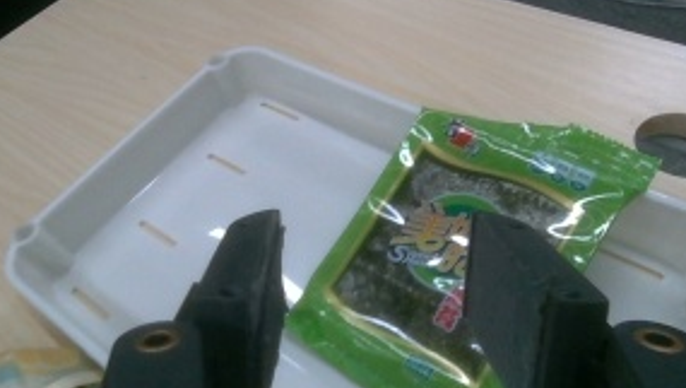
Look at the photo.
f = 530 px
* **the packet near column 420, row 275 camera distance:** 25.0 centimetres
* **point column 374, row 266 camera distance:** 25.7 centimetres
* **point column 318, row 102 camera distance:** 34.7 centimetres
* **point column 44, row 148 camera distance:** 39.1 centimetres
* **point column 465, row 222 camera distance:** 25.5 centimetres
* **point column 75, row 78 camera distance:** 43.9 centimetres
